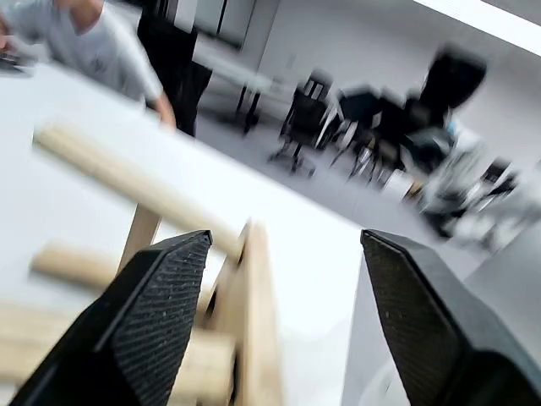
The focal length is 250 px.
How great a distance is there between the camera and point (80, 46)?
0.93m

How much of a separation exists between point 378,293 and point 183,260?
6.3 cm

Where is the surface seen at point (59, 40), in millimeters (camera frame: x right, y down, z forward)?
(-798, -653, 918)

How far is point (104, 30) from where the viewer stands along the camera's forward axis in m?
0.91

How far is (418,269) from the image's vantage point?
0.06 meters

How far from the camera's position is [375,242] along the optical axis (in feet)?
0.28

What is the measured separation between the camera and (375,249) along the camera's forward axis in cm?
8.6

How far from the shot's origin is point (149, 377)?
0.06m

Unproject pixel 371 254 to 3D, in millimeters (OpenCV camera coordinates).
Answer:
(32, 12, 90)

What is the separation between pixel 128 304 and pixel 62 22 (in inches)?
52.25

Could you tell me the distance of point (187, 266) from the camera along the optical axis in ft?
0.27

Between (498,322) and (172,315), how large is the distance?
0.08 metres

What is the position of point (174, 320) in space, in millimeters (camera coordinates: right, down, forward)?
(-30, 28, 73)

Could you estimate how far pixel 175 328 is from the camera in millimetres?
73

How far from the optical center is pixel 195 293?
0.295ft
